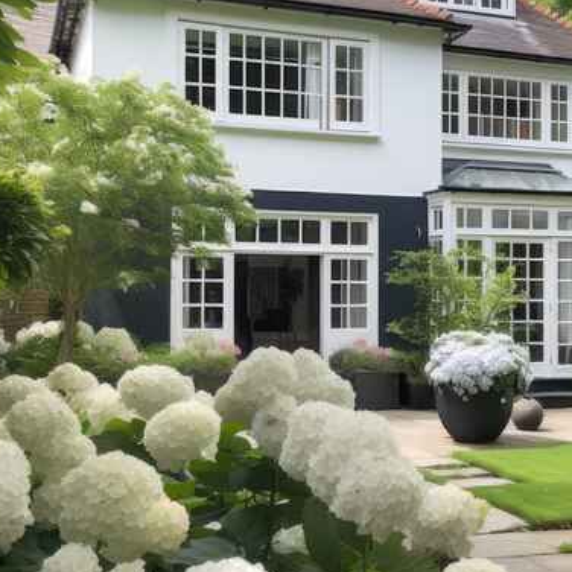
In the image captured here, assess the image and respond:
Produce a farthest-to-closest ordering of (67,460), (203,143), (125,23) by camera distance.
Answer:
1. (125,23)
2. (203,143)
3. (67,460)

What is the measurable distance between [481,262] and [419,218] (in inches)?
43.3

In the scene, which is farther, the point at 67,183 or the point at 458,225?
the point at 458,225

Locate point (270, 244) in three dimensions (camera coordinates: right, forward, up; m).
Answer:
(-0.21, 12.48, 0.57)

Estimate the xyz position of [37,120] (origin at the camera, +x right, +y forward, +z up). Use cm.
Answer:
(-244, 917, 163)

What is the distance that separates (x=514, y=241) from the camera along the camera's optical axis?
1318 cm

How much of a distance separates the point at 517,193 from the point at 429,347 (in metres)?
2.71

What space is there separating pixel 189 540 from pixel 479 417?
7363 mm

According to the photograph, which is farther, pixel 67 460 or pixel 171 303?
pixel 171 303

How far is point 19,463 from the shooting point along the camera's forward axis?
55.5 inches

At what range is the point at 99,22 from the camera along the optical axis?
1156 cm

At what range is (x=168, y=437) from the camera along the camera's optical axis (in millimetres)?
1801

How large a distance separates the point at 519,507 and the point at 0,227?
4255mm

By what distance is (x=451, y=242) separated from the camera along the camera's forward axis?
12560mm

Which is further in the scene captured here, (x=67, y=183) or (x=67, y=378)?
(x=67, y=183)

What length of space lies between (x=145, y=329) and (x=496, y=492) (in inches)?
247

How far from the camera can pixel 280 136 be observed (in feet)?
40.6

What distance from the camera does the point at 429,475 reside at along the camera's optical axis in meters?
6.03

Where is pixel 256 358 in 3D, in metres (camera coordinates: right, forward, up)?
(-0.06, 1.89, -0.15)

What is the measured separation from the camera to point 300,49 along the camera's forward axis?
12595 millimetres

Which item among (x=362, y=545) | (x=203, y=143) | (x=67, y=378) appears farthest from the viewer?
(x=203, y=143)

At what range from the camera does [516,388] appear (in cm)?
896

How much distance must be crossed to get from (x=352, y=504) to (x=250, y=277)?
1773 centimetres
